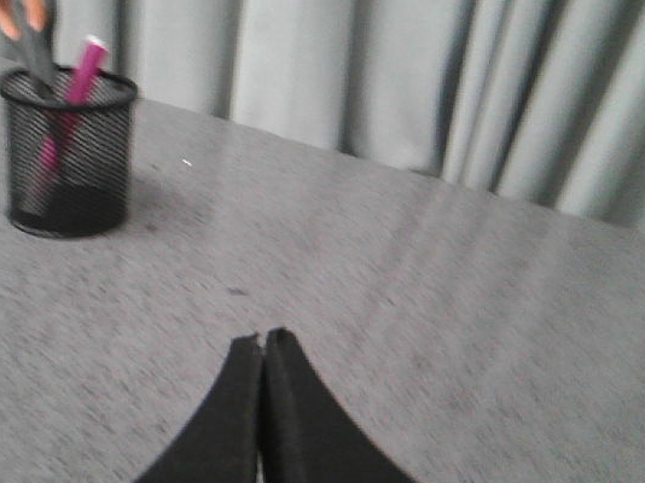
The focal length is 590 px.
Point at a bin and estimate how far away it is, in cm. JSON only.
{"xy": [68, 152], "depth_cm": 38.6}
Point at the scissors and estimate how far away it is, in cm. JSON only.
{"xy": [25, 7], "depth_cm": 38.3}
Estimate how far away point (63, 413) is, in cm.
26.8
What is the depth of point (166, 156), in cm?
55.4
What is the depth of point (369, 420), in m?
0.294
